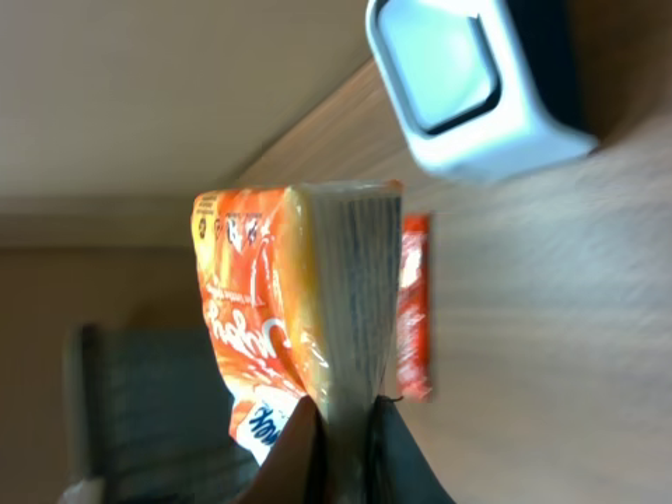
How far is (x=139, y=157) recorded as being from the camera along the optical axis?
66.2cm

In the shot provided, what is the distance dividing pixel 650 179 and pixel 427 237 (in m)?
0.173

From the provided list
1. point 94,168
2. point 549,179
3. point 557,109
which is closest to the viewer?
point 557,109

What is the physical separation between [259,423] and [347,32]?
0.364 metres

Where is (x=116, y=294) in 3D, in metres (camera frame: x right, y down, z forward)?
(-0.440, 0.086, 0.921)

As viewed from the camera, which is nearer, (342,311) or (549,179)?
(342,311)

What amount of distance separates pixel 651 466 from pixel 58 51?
0.517 m

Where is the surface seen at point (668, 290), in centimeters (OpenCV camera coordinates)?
(16.0, 1.9, 21.3)

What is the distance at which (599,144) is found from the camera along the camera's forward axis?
23.6 centimetres

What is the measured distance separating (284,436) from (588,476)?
0.261 metres

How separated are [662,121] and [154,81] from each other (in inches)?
17.06

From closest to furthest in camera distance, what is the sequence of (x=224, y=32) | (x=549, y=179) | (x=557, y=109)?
(x=557, y=109) → (x=549, y=179) → (x=224, y=32)

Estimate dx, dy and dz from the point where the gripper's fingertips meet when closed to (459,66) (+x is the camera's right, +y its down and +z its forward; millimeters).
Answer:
(60, -128, 131)

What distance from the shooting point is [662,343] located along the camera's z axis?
0.712ft

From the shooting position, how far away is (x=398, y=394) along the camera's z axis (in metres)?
0.426

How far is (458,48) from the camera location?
0.223 m

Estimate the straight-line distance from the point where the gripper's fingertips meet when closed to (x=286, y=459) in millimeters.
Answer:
31

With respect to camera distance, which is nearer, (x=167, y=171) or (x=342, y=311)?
(x=342, y=311)

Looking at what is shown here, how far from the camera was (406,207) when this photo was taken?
15.39 inches

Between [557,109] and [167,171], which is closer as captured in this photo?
[557,109]

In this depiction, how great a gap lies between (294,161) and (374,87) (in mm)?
201

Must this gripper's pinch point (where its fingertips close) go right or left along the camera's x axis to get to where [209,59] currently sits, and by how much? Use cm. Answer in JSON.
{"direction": "left", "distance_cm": 12.1}

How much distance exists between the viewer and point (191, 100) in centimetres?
50.4

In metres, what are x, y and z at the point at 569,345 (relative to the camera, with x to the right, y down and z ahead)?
(0.137, 0.055, 0.263)

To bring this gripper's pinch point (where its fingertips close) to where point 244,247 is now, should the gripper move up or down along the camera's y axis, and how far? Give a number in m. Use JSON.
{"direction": "up", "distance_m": 0.036}

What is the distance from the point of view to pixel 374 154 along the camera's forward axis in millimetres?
428

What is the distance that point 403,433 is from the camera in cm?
7.4
